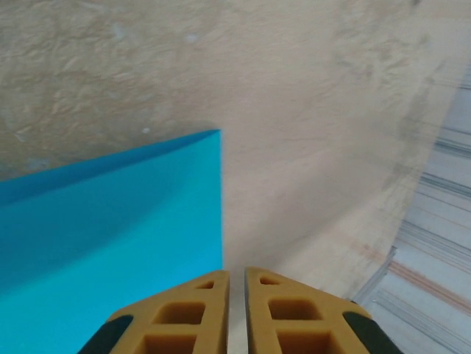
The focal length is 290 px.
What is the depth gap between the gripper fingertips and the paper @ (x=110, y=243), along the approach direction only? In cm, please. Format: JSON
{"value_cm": 1.8}
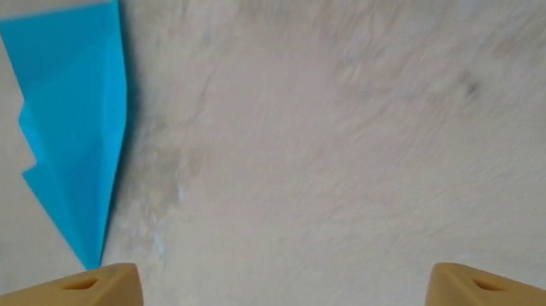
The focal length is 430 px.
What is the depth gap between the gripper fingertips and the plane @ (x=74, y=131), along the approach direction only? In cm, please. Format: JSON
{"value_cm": 20.1}
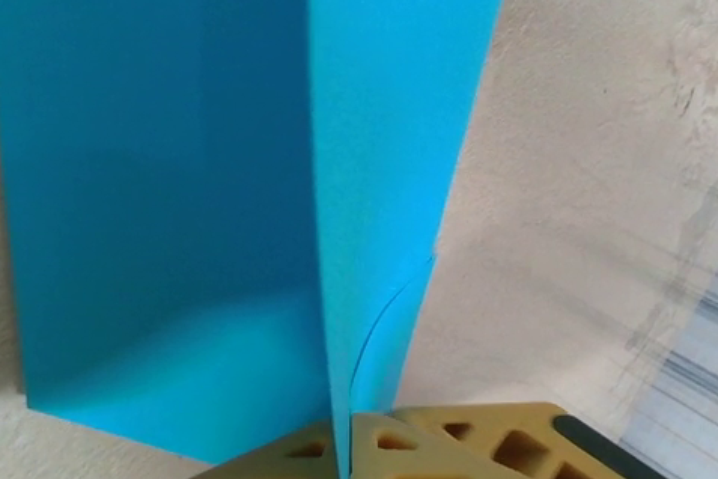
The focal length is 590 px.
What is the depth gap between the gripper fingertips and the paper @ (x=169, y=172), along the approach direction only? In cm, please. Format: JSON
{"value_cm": 0.6}
